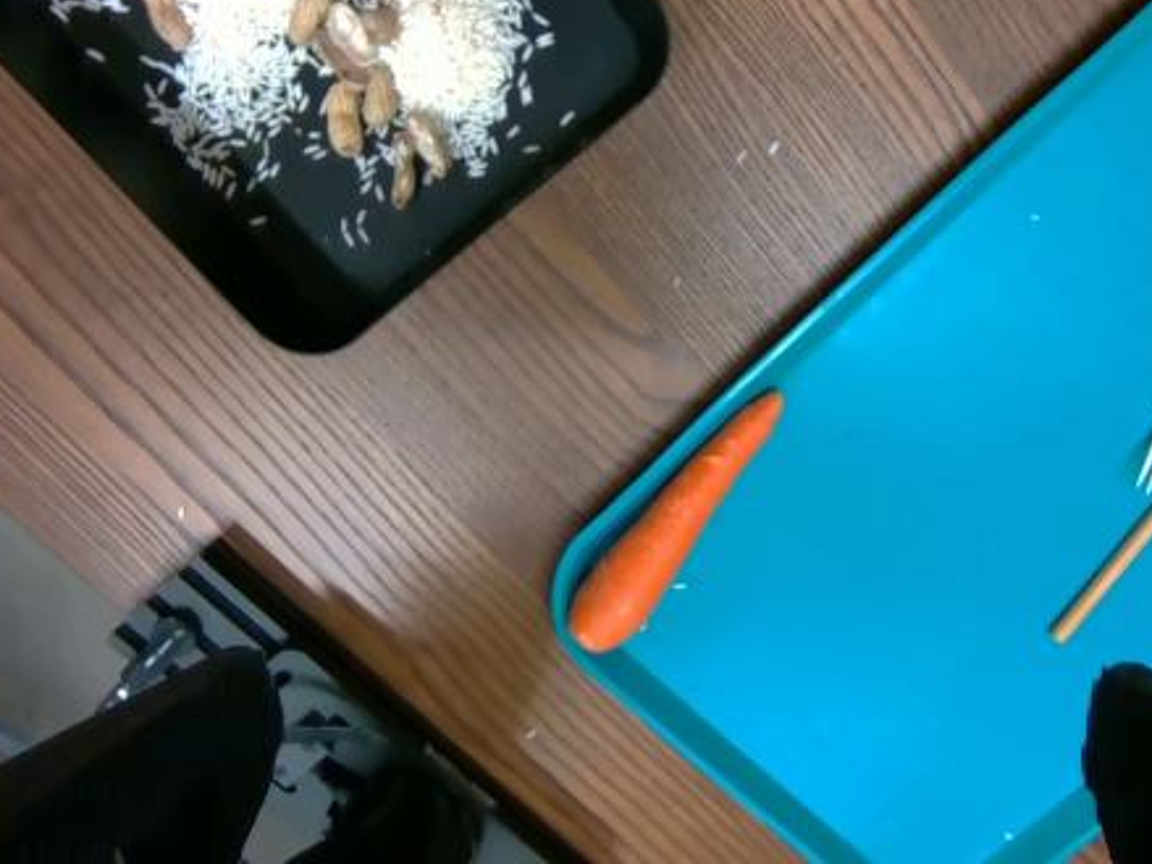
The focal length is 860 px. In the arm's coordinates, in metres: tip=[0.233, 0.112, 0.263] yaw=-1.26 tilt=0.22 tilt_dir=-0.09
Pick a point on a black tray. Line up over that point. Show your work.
Black tray: at (305, 284)
Going straight down, the gripper lands at: (628, 311)
Offset right in the picture: about -0.130 m
Offset up in the picture: about 0.011 m
Picture right, in the arm's axes = (cos(yaw), sin(yaw)) = (cos(-1.26), sin(-1.26)) = (0.306, -0.952)
Picture up, in the arm's axes = (-sin(yaw), cos(yaw)) = (0.952, 0.306)
Move = offset right * picture right + offset up * picture up = -0.130 * (0.306, -0.952) + 0.011 * (0.952, 0.306) = (-0.029, 0.127) m
Goal = tip + move = (0.233, 0.112) + (-0.029, 0.127) = (0.204, 0.239) m
Length of the move = sqrt((-0.029)^2 + 0.127^2) = 0.130 m
Lined up to begin with (within 0.02 m)? 0.130 >= 0.02, so no
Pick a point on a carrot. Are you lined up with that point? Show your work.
Carrot: at (620, 592)
Going straight down, the gripper lands at: (628, 311)
Offset right in the picture: about -0.004 m
Offset up in the picture: about -0.115 m
Picture right, in the arm's axes = (cos(yaw), sin(yaw)) = (cos(-1.26), sin(-1.26)) = (0.306, -0.952)
Picture up, in the arm's axes = (-sin(yaw), cos(yaw)) = (0.952, 0.306)
Move = offset right * picture right + offset up * picture up = -0.004 * (0.306, -0.952) + (-0.115) * (0.952, 0.306) = (-0.111, -0.031) m
Goal = tip + move = (0.233, 0.112) + (-0.111, -0.031) = (0.122, 0.081) m
Length of the move = sqrt((-0.111)^2 + (-0.031)^2) = 0.115 m
Lined up (within 0.02 m)? 0.115 >= 0.02, so no
